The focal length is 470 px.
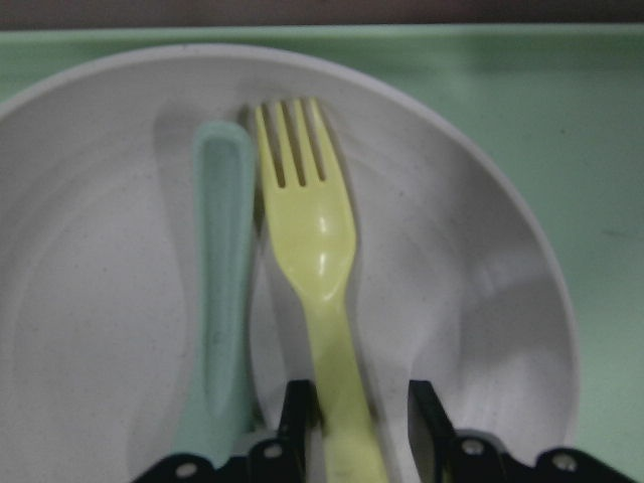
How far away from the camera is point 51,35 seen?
0.130 m

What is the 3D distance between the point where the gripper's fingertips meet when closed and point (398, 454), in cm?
2.1

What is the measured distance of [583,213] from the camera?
15.3cm

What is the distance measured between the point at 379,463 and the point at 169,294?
0.087 m

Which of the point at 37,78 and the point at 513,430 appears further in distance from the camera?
the point at 513,430

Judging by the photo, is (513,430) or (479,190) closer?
(479,190)

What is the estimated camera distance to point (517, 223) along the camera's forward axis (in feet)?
0.423

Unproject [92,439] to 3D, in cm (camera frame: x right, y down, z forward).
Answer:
(-7.8, 6.7, 15.4)

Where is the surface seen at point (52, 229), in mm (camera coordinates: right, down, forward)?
(-82, -2, 137)

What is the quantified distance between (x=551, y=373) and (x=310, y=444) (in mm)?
76

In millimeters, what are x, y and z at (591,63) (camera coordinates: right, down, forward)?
(82, -54, 144)

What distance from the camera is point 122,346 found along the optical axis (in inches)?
5.83

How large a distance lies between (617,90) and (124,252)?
16.2 centimetres

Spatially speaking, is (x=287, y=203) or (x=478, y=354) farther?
(x=478, y=354)

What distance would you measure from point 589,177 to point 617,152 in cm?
1.2

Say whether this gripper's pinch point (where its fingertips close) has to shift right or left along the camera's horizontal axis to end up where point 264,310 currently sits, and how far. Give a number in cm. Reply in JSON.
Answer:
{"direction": "left", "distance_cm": 3.1}

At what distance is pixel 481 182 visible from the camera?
126mm

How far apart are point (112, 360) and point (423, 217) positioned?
0.109m

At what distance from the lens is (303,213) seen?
132 mm

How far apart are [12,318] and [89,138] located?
63 millimetres

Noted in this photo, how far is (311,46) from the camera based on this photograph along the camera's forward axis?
5.36 inches

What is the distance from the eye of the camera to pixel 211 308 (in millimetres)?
145

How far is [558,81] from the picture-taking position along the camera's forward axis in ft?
0.475

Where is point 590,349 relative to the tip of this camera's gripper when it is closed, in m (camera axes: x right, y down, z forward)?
(0.081, -0.021, 0.003)
